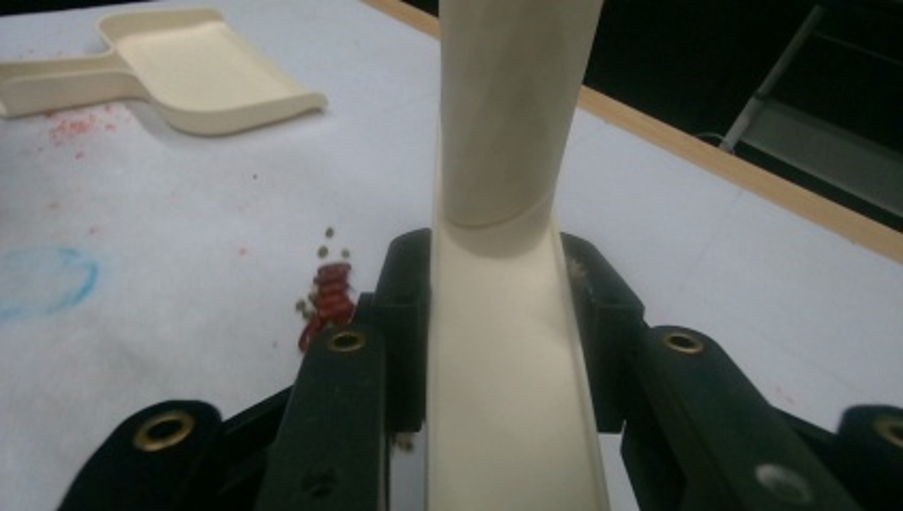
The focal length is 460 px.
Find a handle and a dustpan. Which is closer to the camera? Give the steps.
Handle: at (45, 86), depth ≈ 27.6 cm
Dustpan: at (177, 62), depth ≈ 35.2 cm
Compare the depths: 27.6 < 35.2
Closer: handle
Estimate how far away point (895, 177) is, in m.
1.247
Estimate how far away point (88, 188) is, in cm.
24.5
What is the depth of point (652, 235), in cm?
29.7
